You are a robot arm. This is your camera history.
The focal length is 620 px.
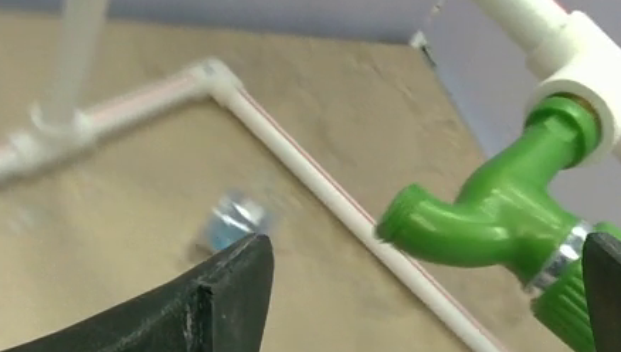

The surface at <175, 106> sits 65.8 centimetres from the camera.
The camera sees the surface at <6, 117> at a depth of 57.8 centimetres.
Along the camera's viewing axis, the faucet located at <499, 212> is 18.0 centimetres out.
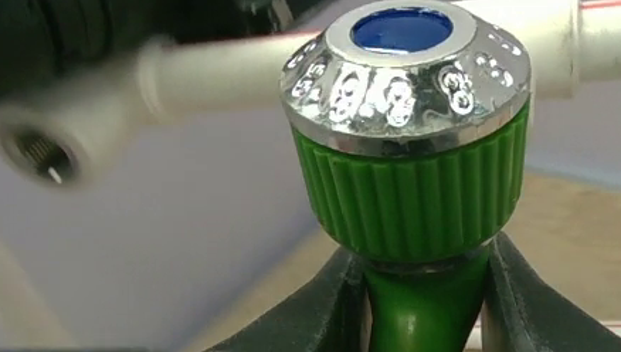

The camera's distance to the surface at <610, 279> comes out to 56.8 centimetres.
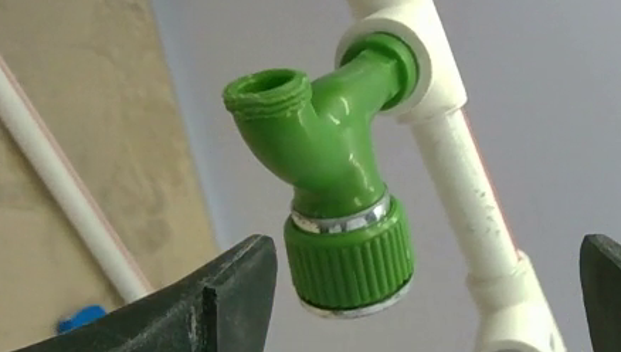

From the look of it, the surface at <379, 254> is 17.5 centimetres from the camera.
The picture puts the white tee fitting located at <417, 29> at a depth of 22.6 centimetres.
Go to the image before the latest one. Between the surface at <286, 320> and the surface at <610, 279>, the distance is 56.6 centimetres.
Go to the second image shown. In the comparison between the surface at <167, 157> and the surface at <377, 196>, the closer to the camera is the surface at <377, 196>.
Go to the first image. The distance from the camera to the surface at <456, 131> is 84.0 centimetres.
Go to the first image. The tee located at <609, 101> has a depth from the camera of 21.3 centimetres.
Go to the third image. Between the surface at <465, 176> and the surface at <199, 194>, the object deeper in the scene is the surface at <199, 194>.
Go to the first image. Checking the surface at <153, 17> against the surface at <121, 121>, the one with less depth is the surface at <121, 121>.
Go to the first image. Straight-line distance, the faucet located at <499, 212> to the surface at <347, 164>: 53.2 centimetres.
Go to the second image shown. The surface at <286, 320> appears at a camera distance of 9.4 centimetres.
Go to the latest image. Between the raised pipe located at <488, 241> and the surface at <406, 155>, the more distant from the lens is the surface at <406, 155>.
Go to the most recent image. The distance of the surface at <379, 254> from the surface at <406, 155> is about 53.5 centimetres.
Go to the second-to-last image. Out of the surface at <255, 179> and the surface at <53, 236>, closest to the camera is the surface at <53, 236>.
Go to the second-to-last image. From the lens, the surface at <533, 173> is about 74.1 centimetres away.
